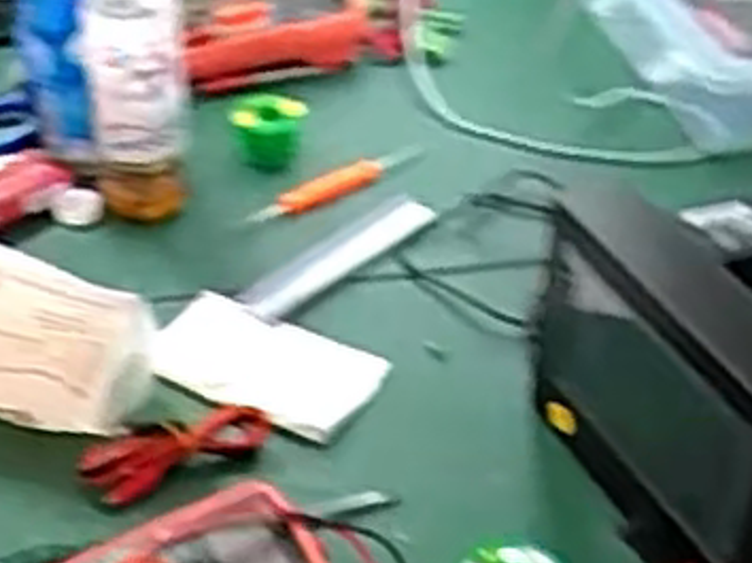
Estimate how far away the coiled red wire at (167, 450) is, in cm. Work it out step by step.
Endpoints: (86, 485), (265, 413)
True size ~ 11.3 cm
Apparent size = sqrt((265 - 86)**2 + (485 - 413)**2) = 193 px
Focal length ~ 1430 px
Distance = focal length * true size / apparent size = 1430 * 11.3 / 193 = 83.7 cm
